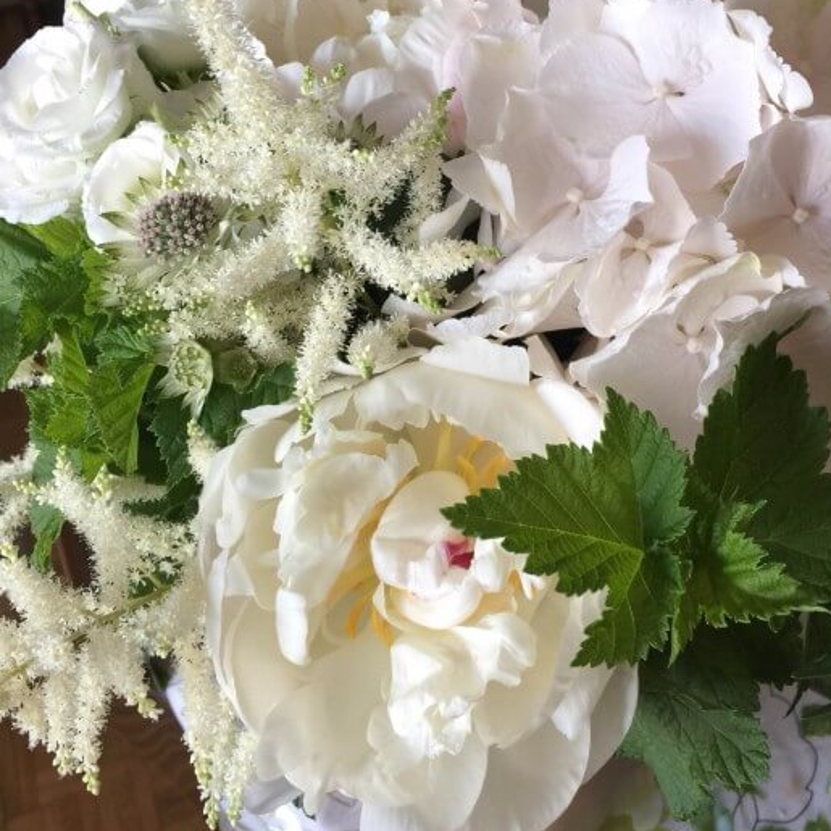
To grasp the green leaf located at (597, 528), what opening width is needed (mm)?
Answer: My estimate is 58 mm.
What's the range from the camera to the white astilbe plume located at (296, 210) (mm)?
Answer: Its depth is about 469 mm.
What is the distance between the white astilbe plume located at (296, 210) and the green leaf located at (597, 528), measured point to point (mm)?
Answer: approx 117 mm
